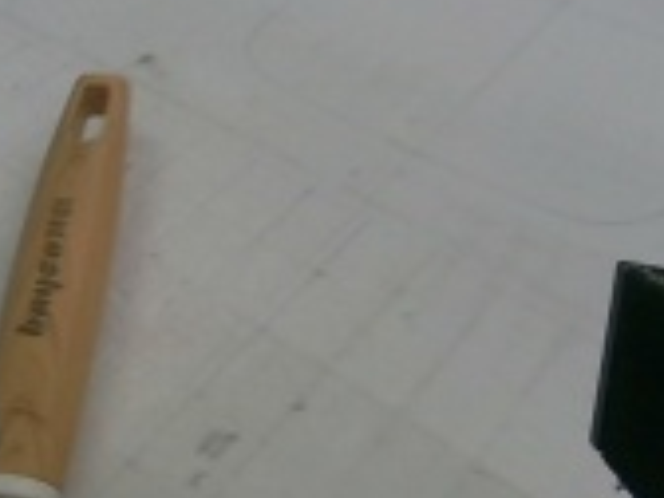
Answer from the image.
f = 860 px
Q: How far from the camera would you say the handle @ (61,286) is? No need to be exact.
A: About 187 mm
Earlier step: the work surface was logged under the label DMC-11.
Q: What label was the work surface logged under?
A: DMC-11
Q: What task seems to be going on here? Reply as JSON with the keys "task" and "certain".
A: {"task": "possibly reaching for or moving a wooden-handled tool on a pale surface", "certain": false}
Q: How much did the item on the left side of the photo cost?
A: Can't tell from a photo.
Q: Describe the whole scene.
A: A wooden handle with a slot near its end and dark lettering lies along the left side of a pale, scuffed surface. Faint lines and small dark marks cross the surface, and a black shape comes in at the lower right edge. The picture is rather blurry.
